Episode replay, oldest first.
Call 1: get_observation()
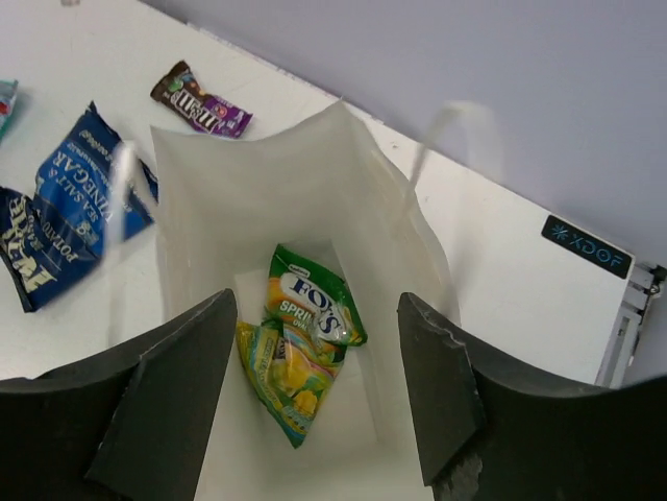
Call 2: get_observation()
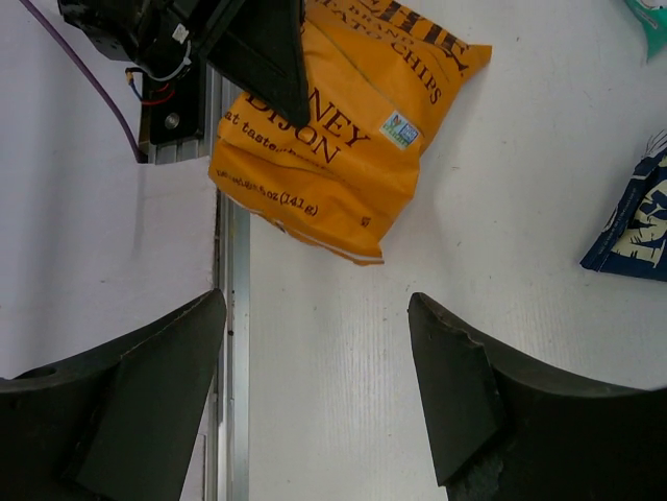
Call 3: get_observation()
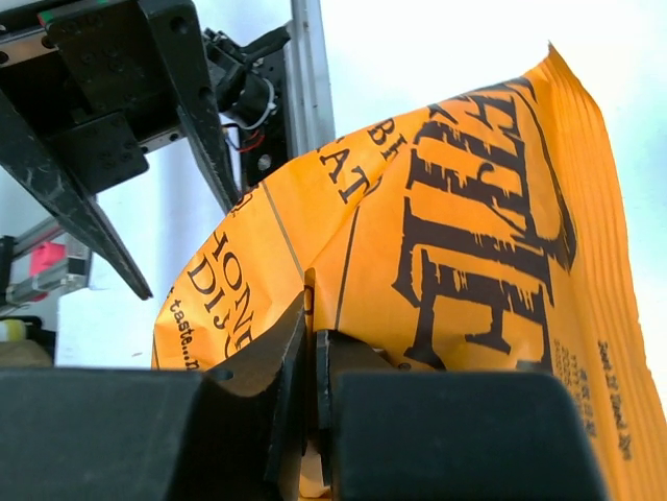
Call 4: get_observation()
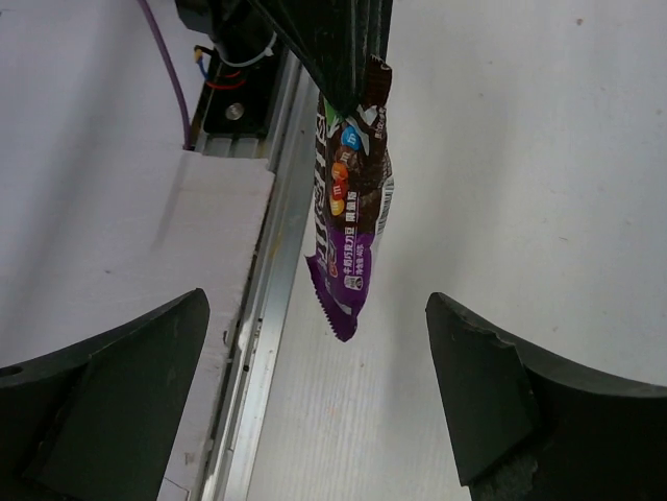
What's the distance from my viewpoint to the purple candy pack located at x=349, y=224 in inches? 6.6
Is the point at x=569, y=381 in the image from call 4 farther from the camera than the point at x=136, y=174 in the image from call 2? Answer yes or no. no
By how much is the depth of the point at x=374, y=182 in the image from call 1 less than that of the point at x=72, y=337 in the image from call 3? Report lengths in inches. 19.2
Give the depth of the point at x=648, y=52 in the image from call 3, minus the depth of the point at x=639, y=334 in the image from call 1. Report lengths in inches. -7.1
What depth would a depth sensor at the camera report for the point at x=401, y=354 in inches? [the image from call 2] 13.6
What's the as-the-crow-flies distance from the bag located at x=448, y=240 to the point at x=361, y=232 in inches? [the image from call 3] 1.1
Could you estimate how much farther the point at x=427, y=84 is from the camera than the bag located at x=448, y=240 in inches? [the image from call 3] 10.6
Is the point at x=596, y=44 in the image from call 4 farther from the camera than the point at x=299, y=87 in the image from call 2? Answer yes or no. yes
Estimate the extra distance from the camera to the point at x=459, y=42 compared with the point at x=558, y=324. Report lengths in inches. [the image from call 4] 3.5
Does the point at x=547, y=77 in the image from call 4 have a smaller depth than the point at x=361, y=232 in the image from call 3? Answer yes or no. no
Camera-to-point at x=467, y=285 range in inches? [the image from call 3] 4.7
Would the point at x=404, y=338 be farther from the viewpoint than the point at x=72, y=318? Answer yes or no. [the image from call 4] no
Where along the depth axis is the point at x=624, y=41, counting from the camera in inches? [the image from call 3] 11.9
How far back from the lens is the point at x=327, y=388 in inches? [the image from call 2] 14.3
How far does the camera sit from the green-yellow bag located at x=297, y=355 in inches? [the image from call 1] 15.2
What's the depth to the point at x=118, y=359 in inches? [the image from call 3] 24.7
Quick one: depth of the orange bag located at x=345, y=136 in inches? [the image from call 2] 11.1
